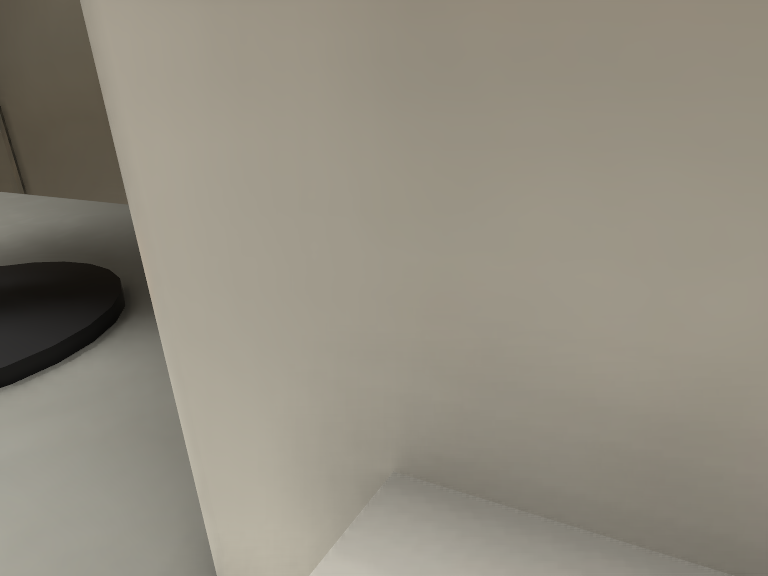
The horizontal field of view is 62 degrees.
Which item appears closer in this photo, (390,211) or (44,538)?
(390,211)

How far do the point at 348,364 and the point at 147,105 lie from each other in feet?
0.226

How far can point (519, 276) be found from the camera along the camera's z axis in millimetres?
107

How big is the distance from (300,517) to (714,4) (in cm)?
14.0

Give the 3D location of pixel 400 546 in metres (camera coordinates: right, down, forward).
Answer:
(0.003, 0.048, 0.120)

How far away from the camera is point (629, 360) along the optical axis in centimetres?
10.3

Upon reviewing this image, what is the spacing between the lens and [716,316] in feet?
0.308

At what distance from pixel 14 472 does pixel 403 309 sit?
0.262 m

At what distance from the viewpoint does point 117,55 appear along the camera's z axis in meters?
0.134

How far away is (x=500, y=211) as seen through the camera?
10.5 cm

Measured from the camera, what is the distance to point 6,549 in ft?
0.831

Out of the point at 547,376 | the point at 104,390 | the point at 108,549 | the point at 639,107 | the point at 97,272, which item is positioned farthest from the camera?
the point at 97,272

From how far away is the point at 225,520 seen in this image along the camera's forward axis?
0.182 metres

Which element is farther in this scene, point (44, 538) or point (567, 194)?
point (44, 538)

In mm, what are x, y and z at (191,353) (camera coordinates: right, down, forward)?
(-48, 16, 160)

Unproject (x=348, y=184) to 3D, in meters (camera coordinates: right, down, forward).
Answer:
(-0.006, -0.019, 0.118)

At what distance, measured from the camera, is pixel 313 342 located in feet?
0.451

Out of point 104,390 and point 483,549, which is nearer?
point 483,549

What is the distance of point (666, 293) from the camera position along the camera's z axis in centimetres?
9.6

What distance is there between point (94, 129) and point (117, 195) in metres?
0.173

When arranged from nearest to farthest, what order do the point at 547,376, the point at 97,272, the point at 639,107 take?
the point at 639,107
the point at 547,376
the point at 97,272

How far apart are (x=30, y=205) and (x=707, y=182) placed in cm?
86.3
